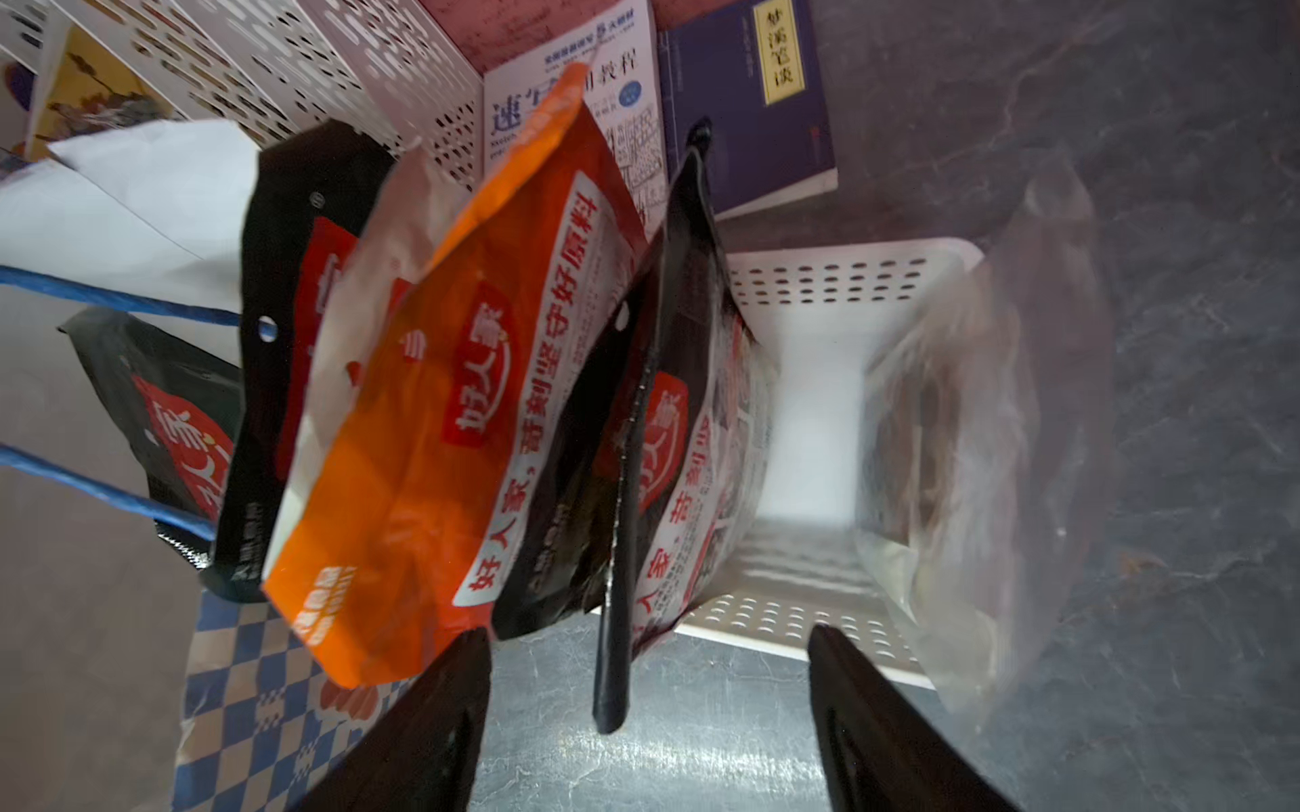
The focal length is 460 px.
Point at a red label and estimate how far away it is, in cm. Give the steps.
Location: (485, 362)
Edges: (465, 446), (503, 295)
Apparent span = √((503 - 465)² + (446 - 295)²) = 156 px
Physical span ≈ 4.6 cm
Depth = focal length · physical span / apparent span = 460 · 4.6 / 156 = 13.6 cm
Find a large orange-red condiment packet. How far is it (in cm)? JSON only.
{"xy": [386, 576], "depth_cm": 13.1}
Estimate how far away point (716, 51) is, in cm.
39.2
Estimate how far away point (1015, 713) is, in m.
0.263
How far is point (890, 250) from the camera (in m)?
0.252
